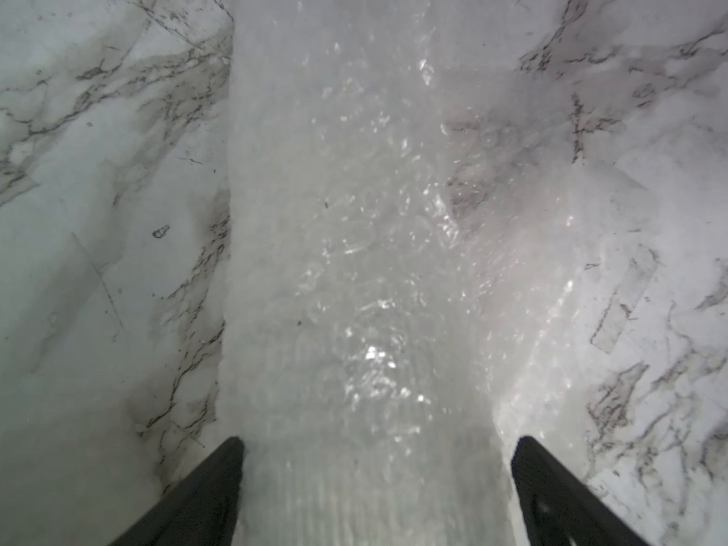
[request] what depth is the spot at pixel (93, 529) at
[reply] 139 mm
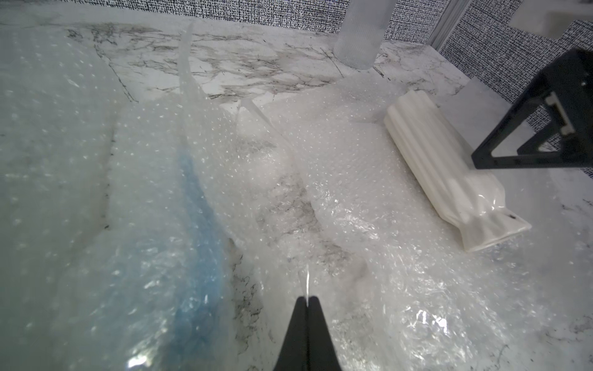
[request] what depth is the spot at pixel (154, 221) at
[reply] 105 mm
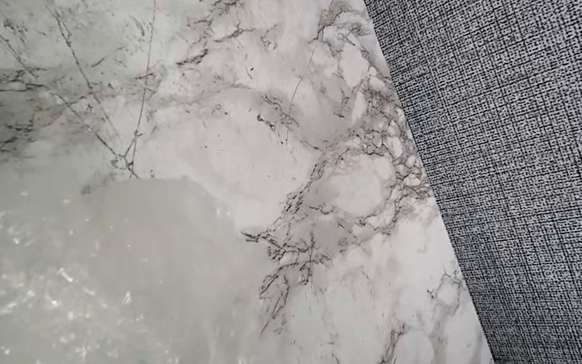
[request] what depth is the spot at pixel (406, 346) at
[reply] 392 mm
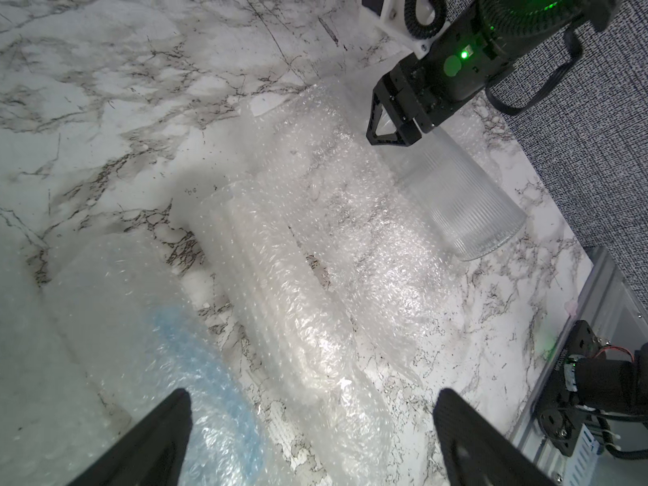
[request] what depth is the spot at pixel (275, 95) at
[reply] 321 mm
